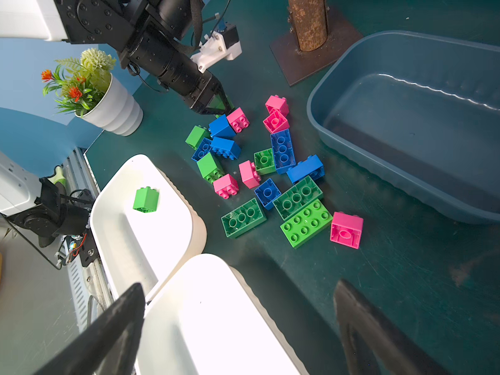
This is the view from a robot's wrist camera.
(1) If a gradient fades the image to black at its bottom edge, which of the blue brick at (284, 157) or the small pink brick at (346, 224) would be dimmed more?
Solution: The small pink brick.
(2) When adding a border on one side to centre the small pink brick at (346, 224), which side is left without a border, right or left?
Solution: Left.
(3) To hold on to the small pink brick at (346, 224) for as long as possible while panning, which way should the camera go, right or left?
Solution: Right.
